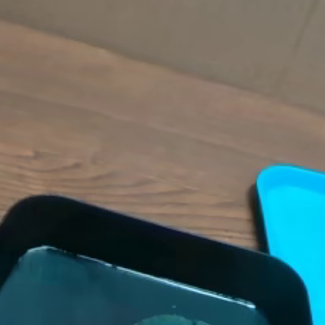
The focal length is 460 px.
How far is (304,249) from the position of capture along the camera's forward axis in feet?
1.242

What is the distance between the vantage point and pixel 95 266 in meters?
0.308

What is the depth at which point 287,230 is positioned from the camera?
39.1 centimetres

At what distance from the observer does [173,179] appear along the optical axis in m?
0.416

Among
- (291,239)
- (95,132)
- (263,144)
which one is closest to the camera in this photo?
(291,239)

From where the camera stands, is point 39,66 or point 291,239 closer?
point 291,239

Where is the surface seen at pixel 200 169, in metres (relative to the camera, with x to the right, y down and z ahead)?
(0.037, 0.006, 0.440)

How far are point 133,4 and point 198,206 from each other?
30.7 cm

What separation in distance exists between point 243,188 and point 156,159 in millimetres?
85

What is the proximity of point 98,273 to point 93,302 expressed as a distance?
0.90 inches

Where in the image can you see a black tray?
(30, 233)

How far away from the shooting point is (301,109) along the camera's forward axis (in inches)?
24.47

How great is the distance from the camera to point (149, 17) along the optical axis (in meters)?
0.584

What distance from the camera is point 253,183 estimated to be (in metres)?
0.443

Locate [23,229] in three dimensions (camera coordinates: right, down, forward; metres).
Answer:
(-0.084, 0.040, 0.293)

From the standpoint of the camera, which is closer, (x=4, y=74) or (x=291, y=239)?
(x=291, y=239)

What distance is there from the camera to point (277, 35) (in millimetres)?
584

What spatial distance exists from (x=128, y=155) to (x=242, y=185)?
0.362 feet
